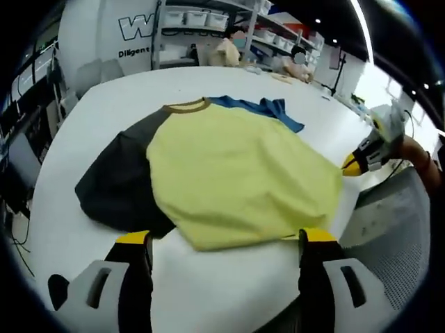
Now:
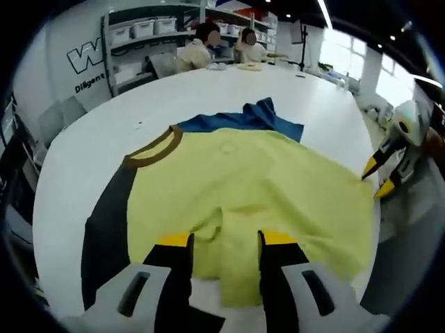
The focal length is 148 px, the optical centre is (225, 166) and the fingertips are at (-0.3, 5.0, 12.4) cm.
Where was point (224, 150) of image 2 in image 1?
[236, 122]
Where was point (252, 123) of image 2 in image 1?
[263, 111]
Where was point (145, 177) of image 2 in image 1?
[176, 119]
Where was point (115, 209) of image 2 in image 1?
[147, 131]
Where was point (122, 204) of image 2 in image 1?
[153, 129]
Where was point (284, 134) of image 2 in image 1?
[283, 123]
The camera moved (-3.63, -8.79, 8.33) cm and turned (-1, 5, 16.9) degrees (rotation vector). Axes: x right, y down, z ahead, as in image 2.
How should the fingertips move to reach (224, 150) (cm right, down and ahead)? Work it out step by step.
Match in image 1: (236, 122)
Lens distortion: too large to triangulate
Depth ≈ 25.6 cm
Right of the camera = (x - centre x) * depth / focal length = (224 - 225) * 25.6 / 148 = -0.2 cm
Down from the camera = (y - centre y) * depth / focal length = (150 - 166) * 25.6 / 148 = -2.8 cm
From the fingertips = (right, down, depth) - fingertips = (-0.2, -2.8, 25.6) - (-0.3, 5.0, 12.4) = (0.1, -7.8, 13.2) cm
Would closing now pinch that exact spot? no
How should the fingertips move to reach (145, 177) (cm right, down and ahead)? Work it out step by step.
Match in image 1: (176, 119)
Lens distortion: too large to triangulate
Depth ≈ 21.1 cm
Right of the camera ≈ -12.8 cm
Down from the camera ≈ 1.7 cm
From the fingertips = (right, down, depth) - fingertips = (-12.8, 1.7, 21.1) - (-0.3, 5.0, 12.4) = (-12.5, -3.3, 8.7) cm
Would closing now pinch that exact spot? no
